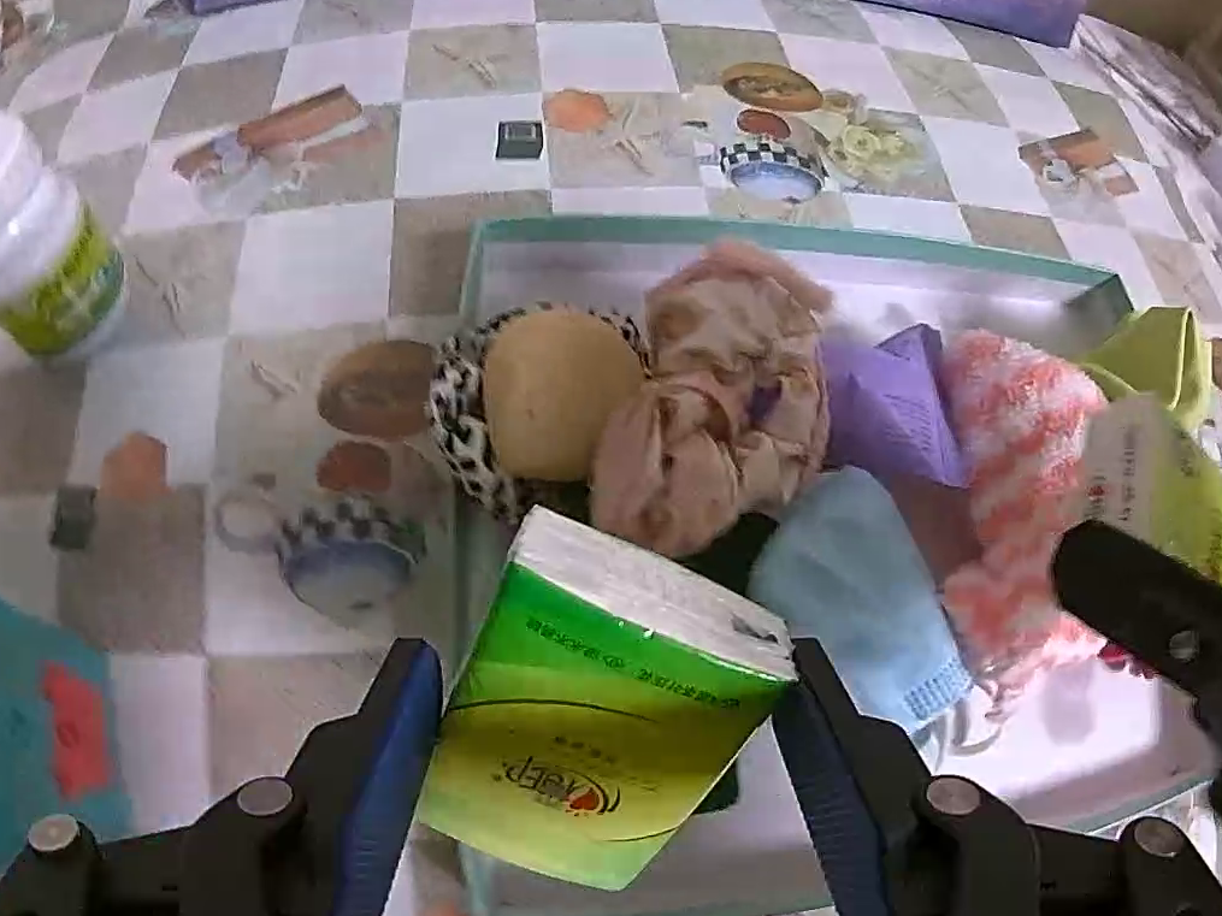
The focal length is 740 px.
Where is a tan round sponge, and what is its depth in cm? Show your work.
Pixel: (559, 370)
Edges: (503, 469), (593, 315)
Apparent size = √((593 - 503)² + (469 - 315)²) = 178 px
Real size ≈ 5.0 cm
Depth = focal length × real size / apparent size = 740 × 5.0 / 178 = 20.8 cm
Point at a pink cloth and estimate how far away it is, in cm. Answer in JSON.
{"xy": [726, 429], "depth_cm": 19.7}
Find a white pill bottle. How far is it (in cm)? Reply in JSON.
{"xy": [24, 238], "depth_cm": 18.6}
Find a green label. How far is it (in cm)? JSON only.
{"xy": [64, 309], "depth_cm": 21.8}
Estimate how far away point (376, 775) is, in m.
0.083
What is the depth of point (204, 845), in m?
0.064
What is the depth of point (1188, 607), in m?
0.089
